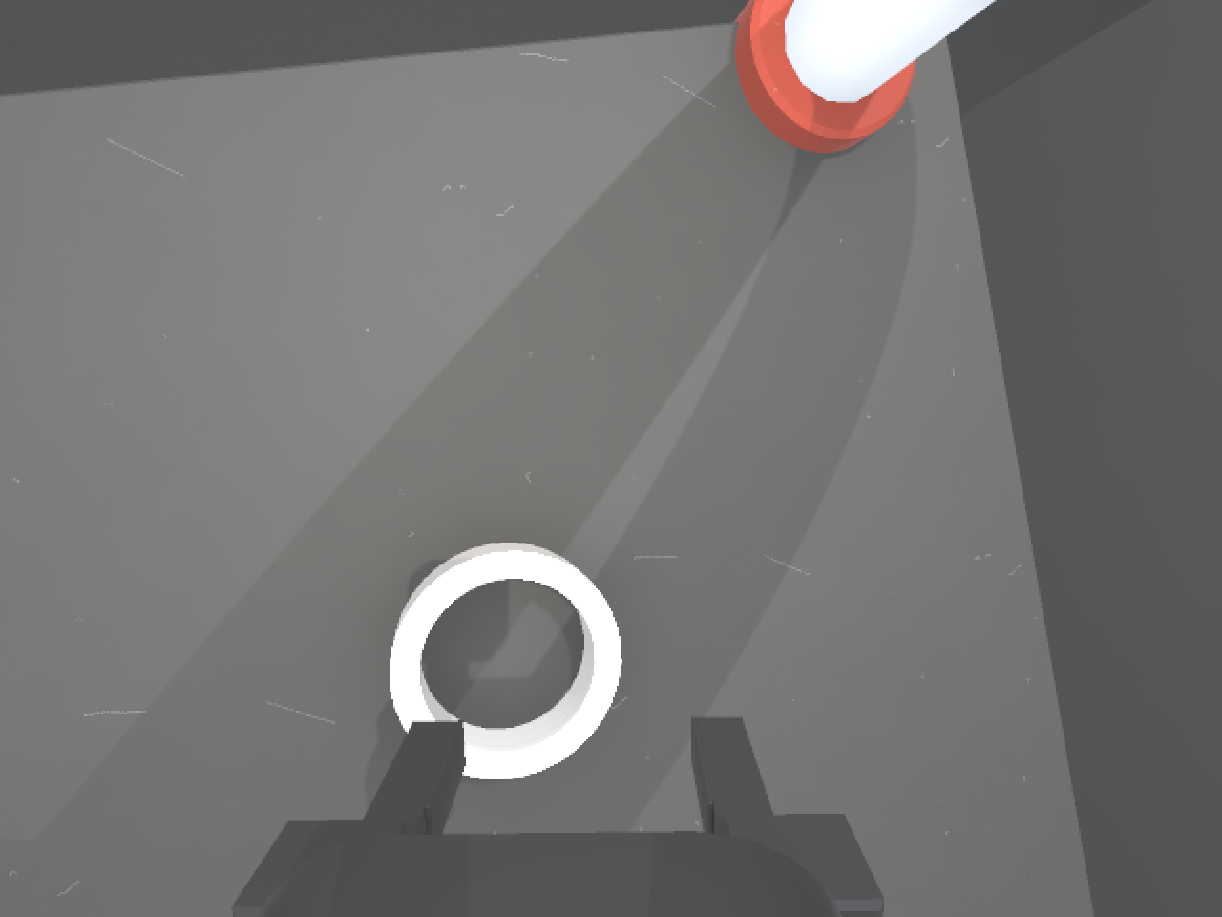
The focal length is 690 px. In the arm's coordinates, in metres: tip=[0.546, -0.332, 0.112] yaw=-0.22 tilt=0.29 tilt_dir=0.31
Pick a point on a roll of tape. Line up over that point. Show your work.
Roll of tape: pixel (550, 726)
Where the gripper would land: (504, 580)
Offset right in the picture: about 0.018 m
Offset up in the picture: about -0.065 m
Picture right, in the arm's axes = (cos(yaw), sin(yaw)) = (cos(-0.22), sin(-0.22)) = (0.976, -0.218)
Picture up, in the arm's axes = (-sin(yaw), cos(yaw)) = (0.218, 0.976)
Move = offset right * picture right + offset up * picture up = 0.018 * (0.976, -0.218) + (-0.065) * (0.218, 0.976) = (0.003, -0.067) m
New position = tip + move = (0.546, -0.332) + (0.003, -0.067) = (0.549, -0.399) m
Length of the move = sqrt(0.003^2 + (-0.067)^2) = 0.067 m
Lined up to begin with (within 0.02 m)? 0.067 >= 0.02, so no
